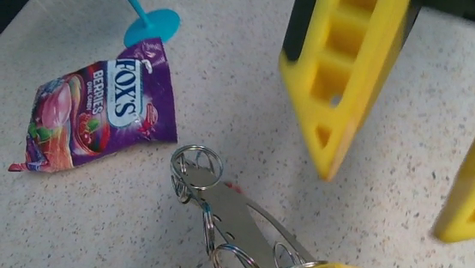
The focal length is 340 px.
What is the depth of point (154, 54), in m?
0.355
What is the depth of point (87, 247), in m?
0.281
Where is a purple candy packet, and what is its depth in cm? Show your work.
Location: (111, 106)
Edges: (29, 123), (172, 88)
Span in the image = √((172 − 29)² + (123 − 88)²) = 147 px
Actual span ≈ 14.5 cm
Distance = focal length × actual span ÷ span in the image = 340 × 14.5 ÷ 147 = 33.5 cm
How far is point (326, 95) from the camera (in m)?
0.103
